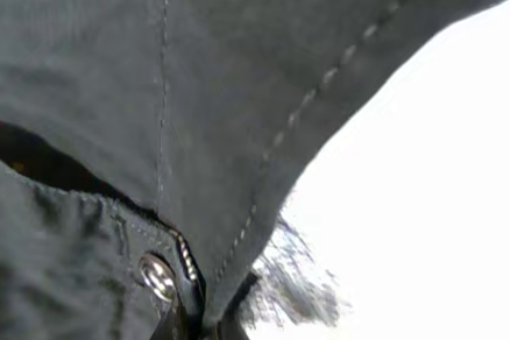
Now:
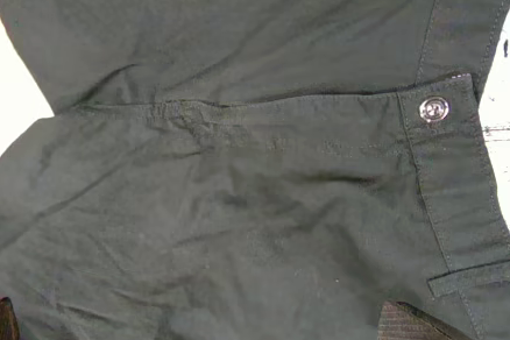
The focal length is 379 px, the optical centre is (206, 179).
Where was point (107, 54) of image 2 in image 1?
out of view
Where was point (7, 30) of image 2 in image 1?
out of view
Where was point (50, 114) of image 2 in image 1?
out of view
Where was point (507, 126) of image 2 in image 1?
out of view
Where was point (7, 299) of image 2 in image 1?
on the gripper
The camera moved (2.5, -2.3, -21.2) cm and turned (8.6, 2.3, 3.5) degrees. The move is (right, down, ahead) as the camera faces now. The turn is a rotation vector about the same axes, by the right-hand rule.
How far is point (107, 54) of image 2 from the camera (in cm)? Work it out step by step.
Match in image 1: out of view, so can't triangulate
Estimated depth ≈ 31.5 cm
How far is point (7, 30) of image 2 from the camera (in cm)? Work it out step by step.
Match in image 1: out of view, so can't triangulate
Estimated depth ≈ 35.1 cm
